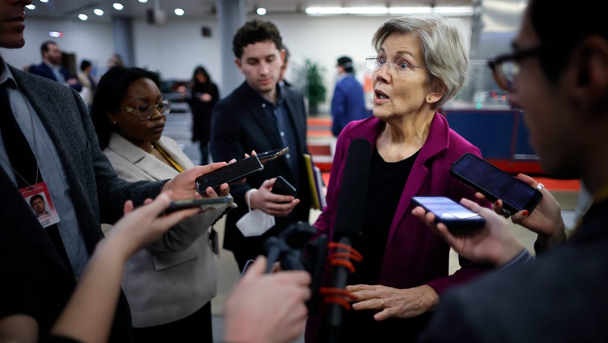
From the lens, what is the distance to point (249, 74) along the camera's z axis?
233cm

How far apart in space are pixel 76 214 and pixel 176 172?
63cm

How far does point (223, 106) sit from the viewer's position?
2.29 m

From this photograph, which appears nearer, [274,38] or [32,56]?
[274,38]

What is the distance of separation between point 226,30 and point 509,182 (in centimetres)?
692

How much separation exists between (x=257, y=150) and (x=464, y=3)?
9754mm

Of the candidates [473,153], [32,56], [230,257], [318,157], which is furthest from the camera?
[32,56]

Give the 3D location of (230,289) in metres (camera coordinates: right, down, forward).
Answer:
(-0.62, 0.99, 3.08)

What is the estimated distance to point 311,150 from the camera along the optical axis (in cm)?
679

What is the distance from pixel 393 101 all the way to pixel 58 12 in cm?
984

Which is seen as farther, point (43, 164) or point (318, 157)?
point (318, 157)

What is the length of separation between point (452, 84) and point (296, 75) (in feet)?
41.9

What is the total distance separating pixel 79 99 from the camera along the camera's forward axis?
4.15 feet

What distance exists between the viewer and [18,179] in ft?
3.28

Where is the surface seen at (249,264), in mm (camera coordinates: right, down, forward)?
(-136, 230, 917)

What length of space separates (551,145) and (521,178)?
0.60 metres

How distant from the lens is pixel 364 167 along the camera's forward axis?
2.72 feet

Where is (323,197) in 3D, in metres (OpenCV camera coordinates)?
(0.12, 0.15, 2.20)

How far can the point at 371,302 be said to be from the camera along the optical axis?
112 centimetres

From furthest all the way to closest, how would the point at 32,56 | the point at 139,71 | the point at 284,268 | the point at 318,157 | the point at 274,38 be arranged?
1. the point at 32,56
2. the point at 318,157
3. the point at 274,38
4. the point at 139,71
5. the point at 284,268

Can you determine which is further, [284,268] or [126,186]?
[126,186]

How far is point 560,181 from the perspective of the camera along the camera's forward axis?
16.4ft

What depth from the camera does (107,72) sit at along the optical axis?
1.76 metres
